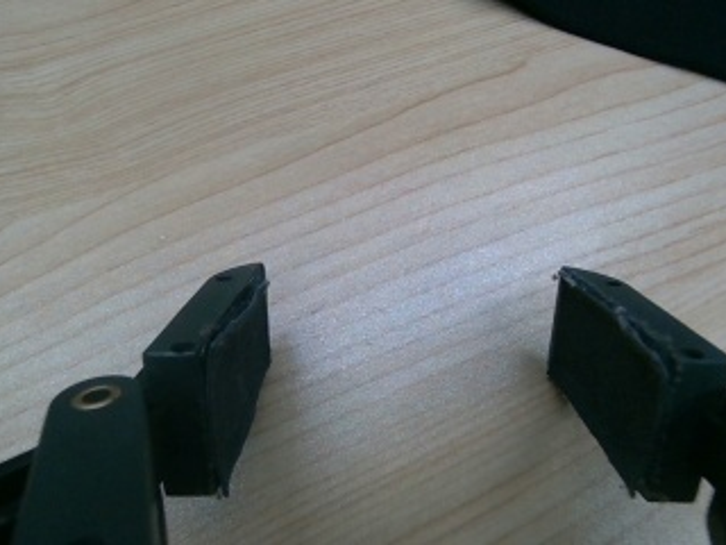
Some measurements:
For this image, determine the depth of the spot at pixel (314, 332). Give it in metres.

0.110 m

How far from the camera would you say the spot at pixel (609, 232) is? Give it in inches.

4.9 in

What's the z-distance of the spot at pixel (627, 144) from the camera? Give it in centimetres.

13.9 cm

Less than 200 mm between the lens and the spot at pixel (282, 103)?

yes

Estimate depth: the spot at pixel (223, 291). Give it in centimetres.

8.3 cm

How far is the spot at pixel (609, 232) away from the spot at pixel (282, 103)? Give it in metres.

0.098 m

